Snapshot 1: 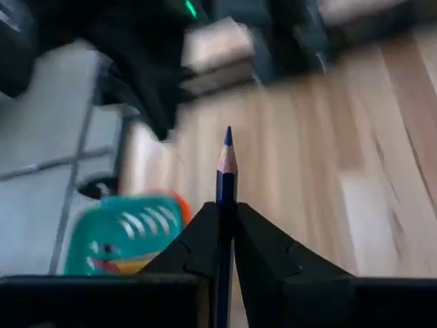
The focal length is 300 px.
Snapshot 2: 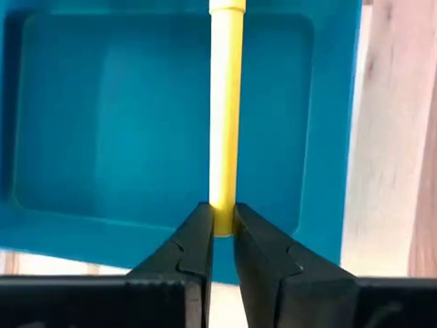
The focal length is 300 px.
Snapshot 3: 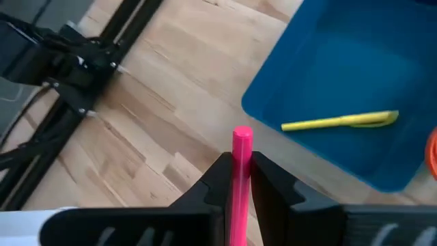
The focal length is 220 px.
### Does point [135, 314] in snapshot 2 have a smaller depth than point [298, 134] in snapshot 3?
Yep

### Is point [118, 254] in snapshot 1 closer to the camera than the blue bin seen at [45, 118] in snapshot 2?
Nope

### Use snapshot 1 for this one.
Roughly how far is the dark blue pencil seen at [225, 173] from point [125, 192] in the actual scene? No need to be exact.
Approximately 0.52 m

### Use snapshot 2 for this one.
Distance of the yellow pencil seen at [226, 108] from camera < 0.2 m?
Yep

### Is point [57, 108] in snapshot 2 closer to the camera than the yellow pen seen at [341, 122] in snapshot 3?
Yep

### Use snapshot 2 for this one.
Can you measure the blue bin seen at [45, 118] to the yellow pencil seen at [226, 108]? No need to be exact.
Approximately 0.21 m

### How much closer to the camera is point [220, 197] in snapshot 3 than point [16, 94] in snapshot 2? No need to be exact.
0.18 m

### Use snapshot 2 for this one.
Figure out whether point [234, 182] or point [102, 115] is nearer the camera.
Point [234, 182]

